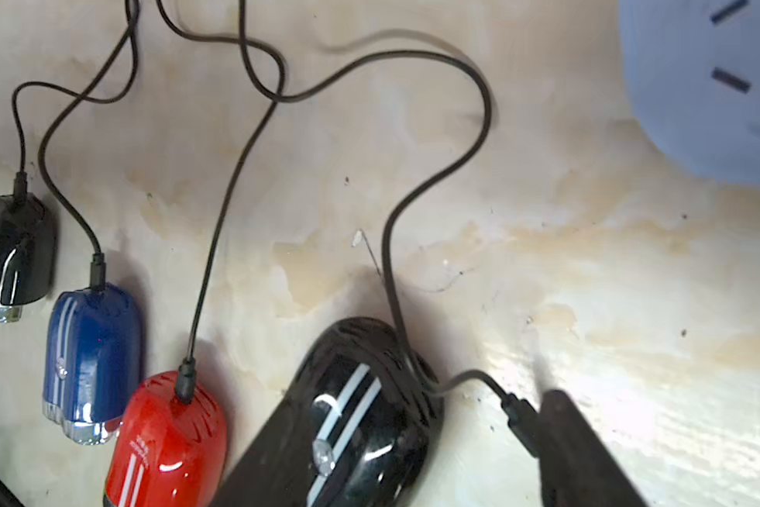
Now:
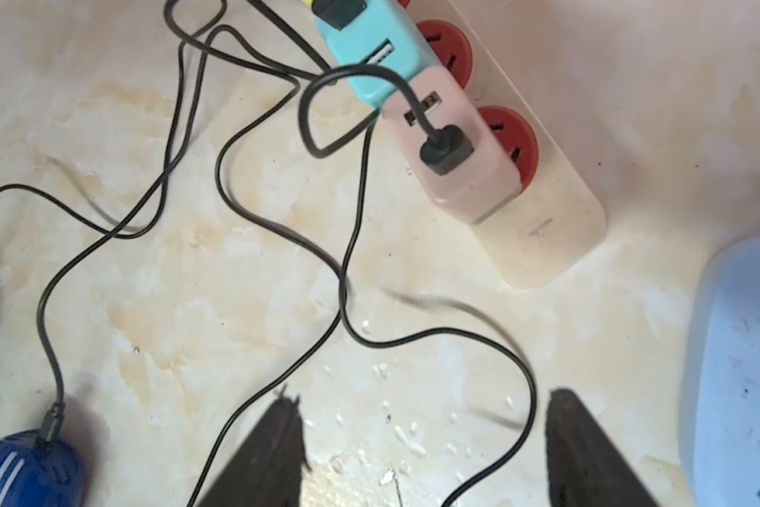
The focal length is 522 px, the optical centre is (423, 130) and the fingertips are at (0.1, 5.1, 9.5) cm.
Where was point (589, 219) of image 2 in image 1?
out of view
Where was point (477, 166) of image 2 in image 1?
out of view
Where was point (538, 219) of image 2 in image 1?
out of view
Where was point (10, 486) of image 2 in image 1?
[70, 326]
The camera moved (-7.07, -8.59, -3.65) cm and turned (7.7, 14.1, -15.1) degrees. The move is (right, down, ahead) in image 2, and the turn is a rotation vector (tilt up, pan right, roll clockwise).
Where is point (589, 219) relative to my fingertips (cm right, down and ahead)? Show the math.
Same point in image 1: out of view, so can't triangulate
Depth ≈ 19.1 cm
Right of the camera ≈ 6.1 cm
Down from the camera ≈ 3.1 cm
From the fingertips = (right, down, depth) − fingertips = (6.1, 3.1, 19.1) − (0.1, 5.1, 9.5) = (6.0, -2.0, 9.6) cm
Would closing now pinch that exact spot? no
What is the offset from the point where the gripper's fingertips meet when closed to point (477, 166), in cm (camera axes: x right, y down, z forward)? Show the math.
Same point in image 1: out of view, so can't triangulate
Depth ≈ 15.5 cm
Right of the camera = (x − centre x) × depth ÷ focal length = (477 − 423) × 15.5 ÷ 522 = 1.6 cm
Down from the camera = (y − centre y) × depth ÷ focal length = (166 − 130) × 15.5 ÷ 522 = 1.1 cm
From the fingertips = (right, down, depth) − fingertips = (1.6, 1.1, 15.5) − (0.1, 5.1, 9.5) = (1.5, -4.0, 6.0) cm
Would closing now pinch that exact spot? no
